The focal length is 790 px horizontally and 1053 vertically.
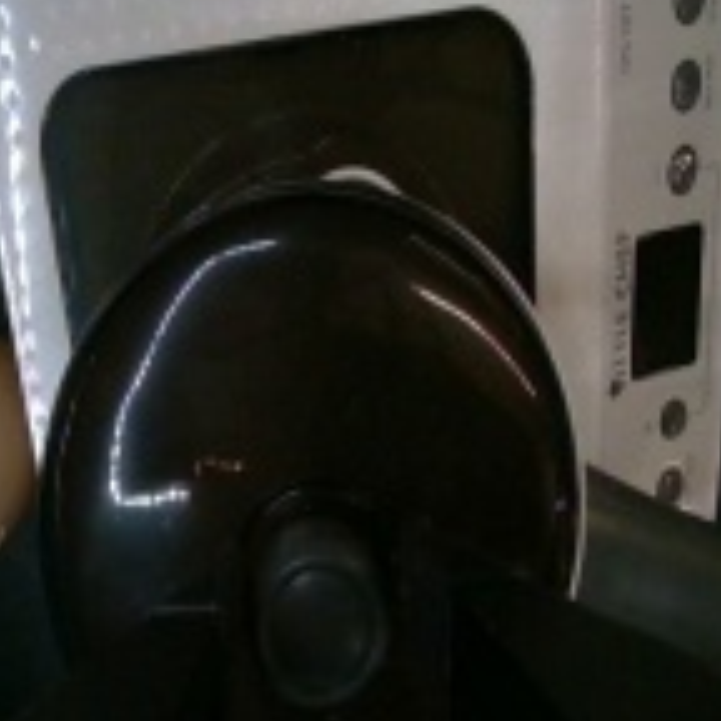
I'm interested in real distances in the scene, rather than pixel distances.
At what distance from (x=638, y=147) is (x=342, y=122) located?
0.236ft

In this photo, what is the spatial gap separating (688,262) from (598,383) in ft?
0.108

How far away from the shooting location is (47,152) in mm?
187

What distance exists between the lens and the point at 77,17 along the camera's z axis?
0.180 metres

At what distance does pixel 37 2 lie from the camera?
0.586 ft

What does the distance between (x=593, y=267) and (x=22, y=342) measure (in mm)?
144

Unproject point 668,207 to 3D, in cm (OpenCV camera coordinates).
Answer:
(7.7, -2.8, 20.4)

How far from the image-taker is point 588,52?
0.189 meters

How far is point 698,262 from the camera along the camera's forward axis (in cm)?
21.1

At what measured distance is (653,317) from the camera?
209 mm

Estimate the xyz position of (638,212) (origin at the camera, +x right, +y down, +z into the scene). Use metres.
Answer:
(0.069, -0.027, 0.202)

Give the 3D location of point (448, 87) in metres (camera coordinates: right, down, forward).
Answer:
(0.020, -0.048, 0.191)

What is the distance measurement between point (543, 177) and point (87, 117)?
10.9 cm

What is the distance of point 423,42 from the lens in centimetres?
18.8

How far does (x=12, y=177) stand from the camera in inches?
7.33

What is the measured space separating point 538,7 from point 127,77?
0.313 feet

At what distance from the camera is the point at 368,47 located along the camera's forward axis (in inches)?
7.39

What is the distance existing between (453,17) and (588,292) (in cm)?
6.0
